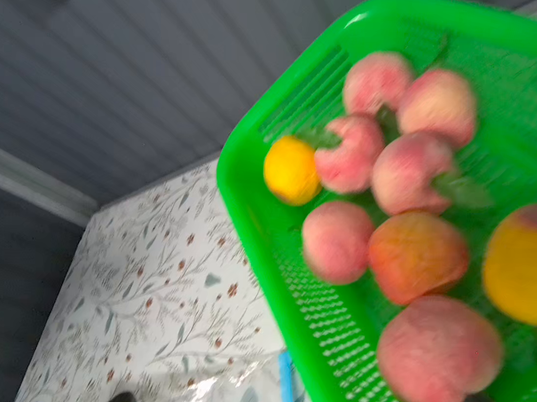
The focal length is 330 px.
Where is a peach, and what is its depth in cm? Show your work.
Pixel: (440, 347)
Edge pixels: (396, 396), (478, 314)
Span in the image = √((478 − 396)² + (396 − 314)²) = 116 px
Actual span ≈ 7.1 cm
Distance = focal length × actual span ÷ span in the image = 330 × 7.1 ÷ 116 = 20.2 cm
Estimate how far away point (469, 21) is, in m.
0.266
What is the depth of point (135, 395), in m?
0.428
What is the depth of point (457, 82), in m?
0.279
